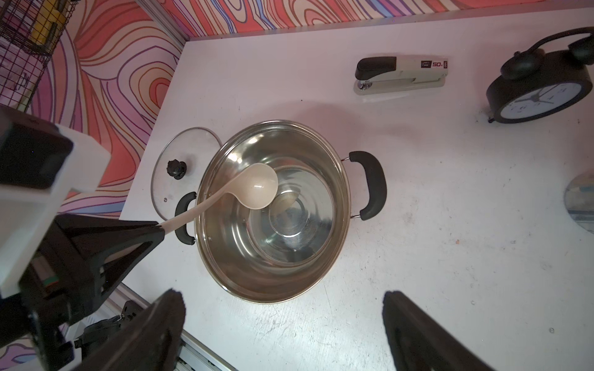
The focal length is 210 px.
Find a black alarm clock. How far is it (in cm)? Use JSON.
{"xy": [531, 90], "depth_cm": 26.2}
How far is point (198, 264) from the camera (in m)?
0.49
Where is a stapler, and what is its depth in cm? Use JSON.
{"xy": [382, 74], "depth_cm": 37.1}
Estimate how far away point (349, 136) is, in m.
0.42
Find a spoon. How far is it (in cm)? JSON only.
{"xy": [252, 186], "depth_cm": 38.1}
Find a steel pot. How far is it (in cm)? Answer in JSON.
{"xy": [271, 250], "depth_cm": 41.7}
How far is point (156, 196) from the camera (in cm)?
57.6
